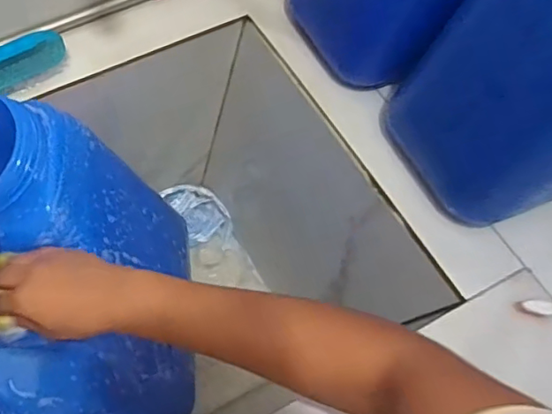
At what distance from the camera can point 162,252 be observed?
2.172ft

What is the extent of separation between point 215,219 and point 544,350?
0.553 meters

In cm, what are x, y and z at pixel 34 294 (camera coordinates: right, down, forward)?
(-18.8, 6.9, 39.9)

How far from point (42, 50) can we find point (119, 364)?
35.1 cm

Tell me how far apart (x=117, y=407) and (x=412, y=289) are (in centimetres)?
33.9

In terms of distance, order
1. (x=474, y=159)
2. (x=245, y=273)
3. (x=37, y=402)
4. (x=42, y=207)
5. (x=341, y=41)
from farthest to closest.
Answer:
(x=245, y=273), (x=341, y=41), (x=474, y=159), (x=42, y=207), (x=37, y=402)

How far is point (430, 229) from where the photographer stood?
62.1 centimetres

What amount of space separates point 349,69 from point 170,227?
0.940ft

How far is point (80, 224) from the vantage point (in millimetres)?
484

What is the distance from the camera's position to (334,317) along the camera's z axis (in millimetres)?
405

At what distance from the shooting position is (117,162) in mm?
587

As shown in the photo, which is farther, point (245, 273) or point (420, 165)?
point (245, 273)

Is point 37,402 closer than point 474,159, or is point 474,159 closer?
point 37,402

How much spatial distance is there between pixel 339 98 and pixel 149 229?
0.265m

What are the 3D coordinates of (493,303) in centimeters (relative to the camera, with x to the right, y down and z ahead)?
(19.9, 9.3, 59.4)

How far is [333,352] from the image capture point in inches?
15.09

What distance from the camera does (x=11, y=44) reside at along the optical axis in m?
0.556

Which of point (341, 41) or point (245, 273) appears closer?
point (341, 41)

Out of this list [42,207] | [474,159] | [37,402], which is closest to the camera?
[37,402]

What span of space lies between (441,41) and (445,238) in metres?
0.208

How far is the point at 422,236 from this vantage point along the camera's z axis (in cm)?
61.3

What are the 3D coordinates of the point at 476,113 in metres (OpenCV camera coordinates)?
(0.162, -0.080, 0.521)

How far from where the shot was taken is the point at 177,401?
2.243 ft
